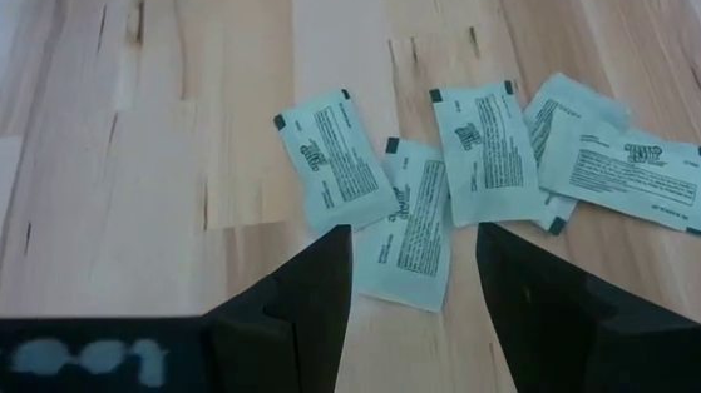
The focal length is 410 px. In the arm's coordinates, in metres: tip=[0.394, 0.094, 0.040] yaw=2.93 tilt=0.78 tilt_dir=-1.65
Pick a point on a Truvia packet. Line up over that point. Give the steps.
Truvia packet: at (349, 198)
Going straight down, the gripper lands at: (425, 269)
Error right in the image ≈ -0.028 m
Error up in the image ≈ 0.027 m
Image right, in the arm's axes = (cos(yaw), sin(yaw)) = (cos(2.93), sin(2.93)) = (-0.978, 0.210)
Image up, in the arm's axes = (-sin(yaw), cos(yaw)) = (-0.210, -0.978)
Move = error right · image right + error up · image up = -0.028 · (-0.978, 0.210) + 0.027 · (-0.210, -0.978) = (0.022, -0.032) m
Goal = tip + move = (0.394, 0.094) + (0.022, -0.032) = (0.416, 0.062) m
Distance to move = √(0.022² + (-0.032)²) = 0.039 m
Lined up before moving (within 0.02 m)? 0.039 ≥ 0.02, so no
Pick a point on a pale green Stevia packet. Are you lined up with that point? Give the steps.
Pale green Stevia packet: at (405, 243)
Going straight down, the gripper lands at: (425, 269)
Error right in the image ≈ -0.007 m
Error up in the image ≈ 0.010 m
Image right, in the arm's axes = (cos(yaw), sin(yaw)) = (cos(2.93), sin(2.93)) = (-0.978, 0.210)
Image up, in the arm's axes = (-sin(yaw), cos(yaw)) = (-0.210, -0.978)
Move = error right · image right + error up · image up = -0.007 · (-0.978, 0.210) + 0.010 · (-0.210, -0.978) = (0.005, -0.011) m
Goal = tip + move = (0.394, 0.094) + (0.005, -0.011) = (0.399, 0.083) m
Distance to move = √(0.005² + (-0.011)²) = 0.012 m
Lined up (within 0.02 m)? 0.012 < 0.02, so yes
